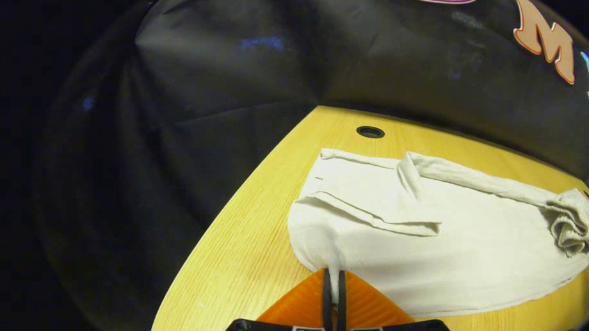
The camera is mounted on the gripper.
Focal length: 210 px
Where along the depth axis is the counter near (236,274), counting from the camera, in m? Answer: The camera is separated from the counter near (236,274) by 0.140 m.
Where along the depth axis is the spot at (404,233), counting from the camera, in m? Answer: The camera is separated from the spot at (404,233) by 0.156 m.
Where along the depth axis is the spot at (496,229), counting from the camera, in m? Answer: The camera is separated from the spot at (496,229) by 0.135 m.
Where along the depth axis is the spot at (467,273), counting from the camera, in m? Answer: The camera is separated from the spot at (467,273) by 0.106 m.
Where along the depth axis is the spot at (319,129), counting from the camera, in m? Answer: The camera is separated from the spot at (319,129) by 0.379 m.
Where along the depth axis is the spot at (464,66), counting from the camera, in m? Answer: The camera is separated from the spot at (464,66) by 0.257 m.
